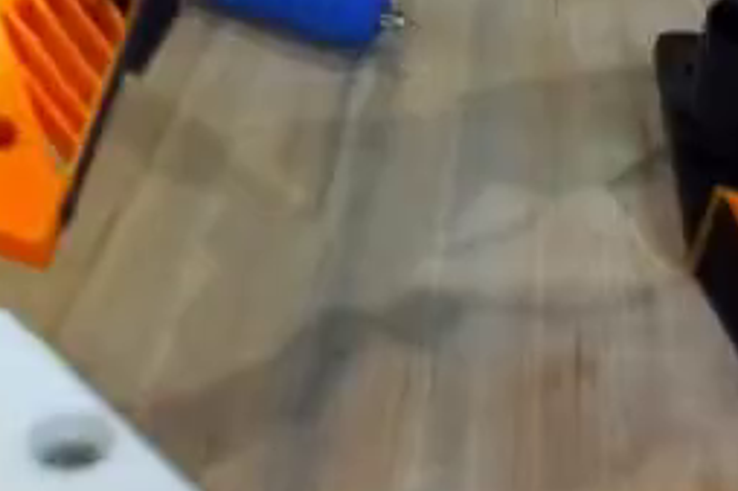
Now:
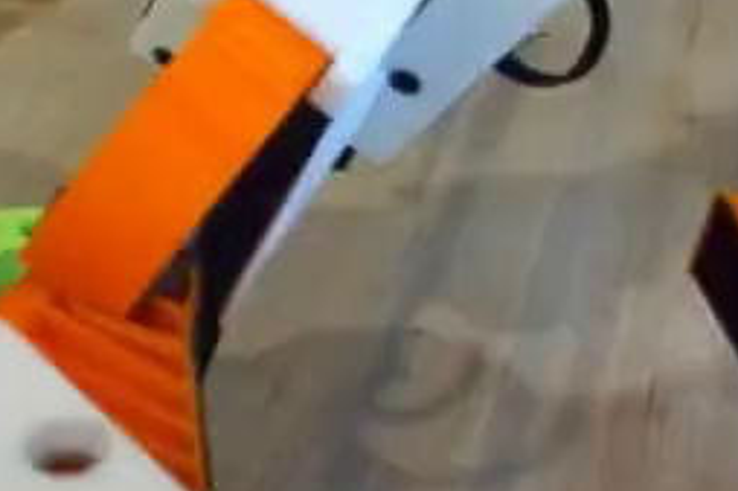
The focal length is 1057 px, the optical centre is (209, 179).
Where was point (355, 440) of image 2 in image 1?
[297, 479]
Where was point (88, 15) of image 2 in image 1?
out of view
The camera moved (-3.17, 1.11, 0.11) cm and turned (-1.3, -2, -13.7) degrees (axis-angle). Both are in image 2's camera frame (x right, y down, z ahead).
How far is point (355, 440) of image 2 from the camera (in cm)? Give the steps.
Match in image 1: (297, 479)
Lens distortion: small
With the camera's turn undone = (297, 479) rotated by (1.3, 2, 13.7) degrees = (263, 471)
Parallax in x = 263 - 355 = -92 px
Pixels from centre = 263 - 209 = 54 px
Depth = (focal length × move right - pixels from centre × move ahead) / parallax = (1057 × (-3.17) - 54 × 0.11) / (-92) = (-3350.69 - 5.94) / (-92) = -3356.63 / (-92) = 36.5 cm
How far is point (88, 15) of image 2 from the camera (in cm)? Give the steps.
Match in image 1: out of view, so can't triangulate
Estimated depth ≈ 57.4 cm
